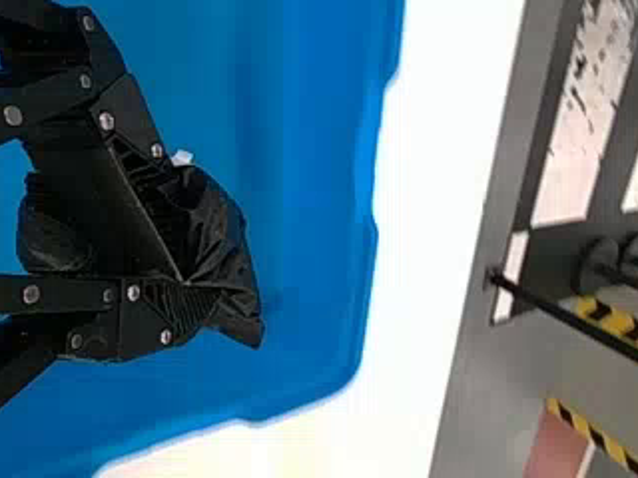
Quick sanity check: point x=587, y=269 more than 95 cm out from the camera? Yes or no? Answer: Yes
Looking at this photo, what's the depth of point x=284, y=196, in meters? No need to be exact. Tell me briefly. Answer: From where the picture was taken, point x=284, y=196 is about 0.30 m away.
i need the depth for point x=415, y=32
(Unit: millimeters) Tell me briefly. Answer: The estimated depth of point x=415, y=32 from the camera is 301 mm.
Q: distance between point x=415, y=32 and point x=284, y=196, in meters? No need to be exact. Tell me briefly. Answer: The direct distance between point x=415, y=32 and point x=284, y=196 works out to 0.15 m.
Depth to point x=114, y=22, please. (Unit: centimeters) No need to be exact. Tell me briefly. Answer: The estimated depth of point x=114, y=22 from the camera is 22 cm.
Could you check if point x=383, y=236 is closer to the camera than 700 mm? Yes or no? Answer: Yes
